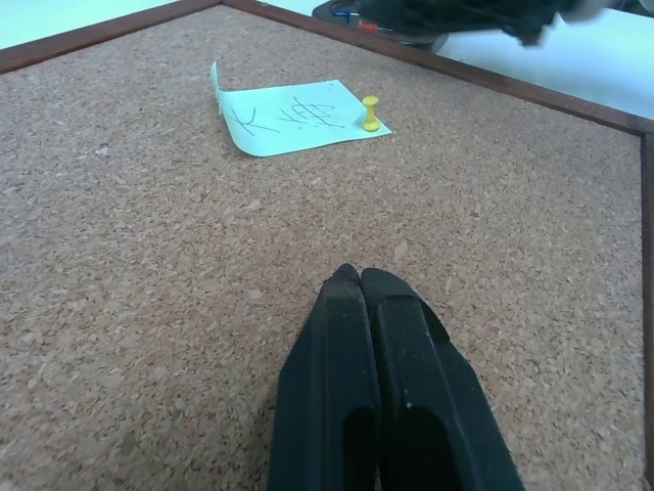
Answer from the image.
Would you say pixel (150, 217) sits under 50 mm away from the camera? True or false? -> False.
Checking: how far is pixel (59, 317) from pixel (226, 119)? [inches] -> 3.8
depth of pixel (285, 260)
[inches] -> 4.5
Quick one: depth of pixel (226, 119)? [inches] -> 6.3
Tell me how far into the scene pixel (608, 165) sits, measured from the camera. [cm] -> 17.0
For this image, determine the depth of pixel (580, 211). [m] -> 0.145
